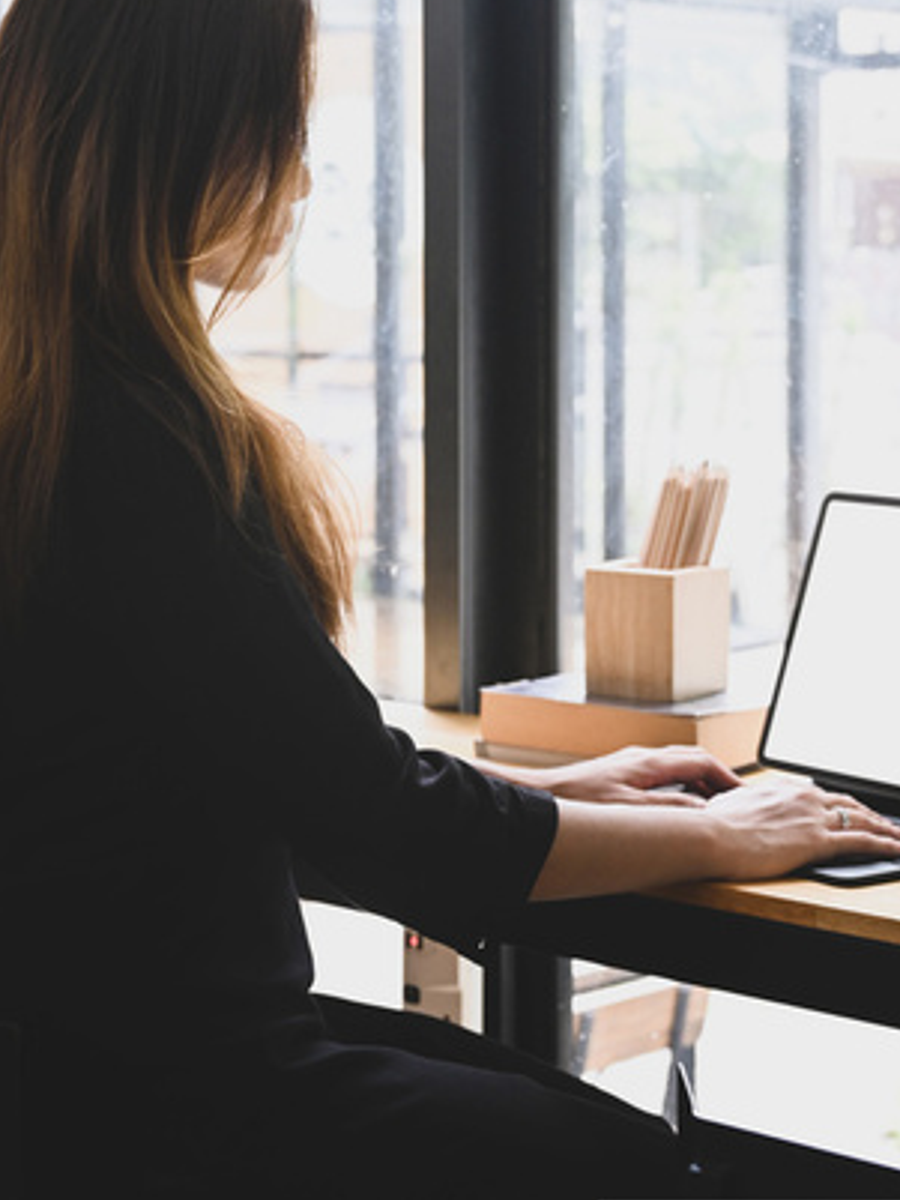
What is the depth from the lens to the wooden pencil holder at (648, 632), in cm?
220.5
